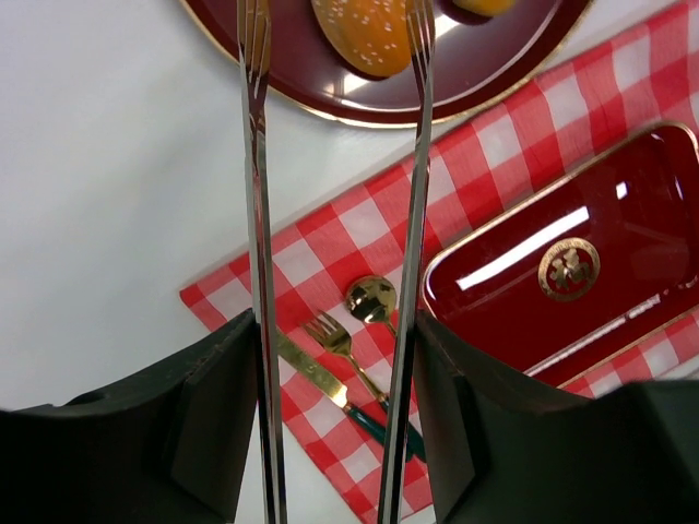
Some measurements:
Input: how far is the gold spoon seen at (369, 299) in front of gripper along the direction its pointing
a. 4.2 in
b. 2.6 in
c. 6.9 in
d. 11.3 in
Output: a
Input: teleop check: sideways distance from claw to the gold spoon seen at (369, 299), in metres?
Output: right: 0.020 m
